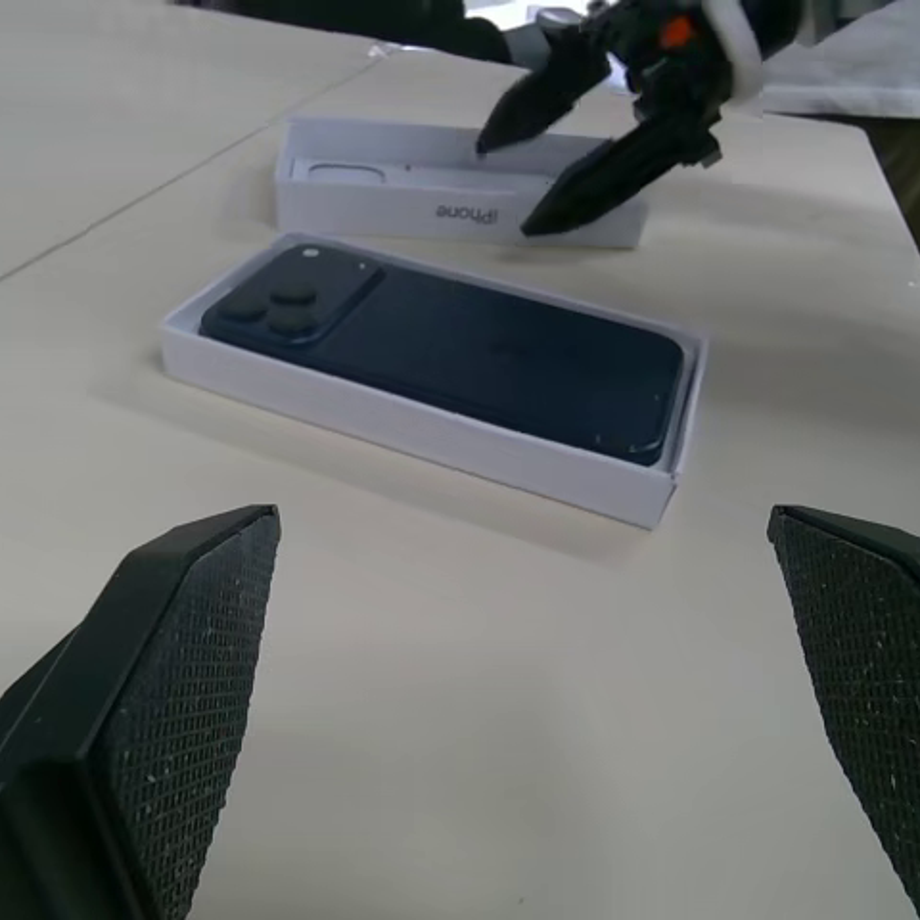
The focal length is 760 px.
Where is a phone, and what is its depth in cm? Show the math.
Position in the image: (526, 365)
Edge pixels: (237, 285), (673, 406)
Span in pixels = √((673 − 237)² + (406 − 285)²) = 452 px
Real span ≈ 15.1 cm
Distance = focal length × real span ÷ span in pixels = 760 × 15.1 ÷ 452 = 25.4 cm
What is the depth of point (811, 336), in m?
0.332
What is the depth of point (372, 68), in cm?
62.1
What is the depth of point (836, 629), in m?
0.087
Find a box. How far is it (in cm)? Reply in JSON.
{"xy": [612, 487], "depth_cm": 21.7}
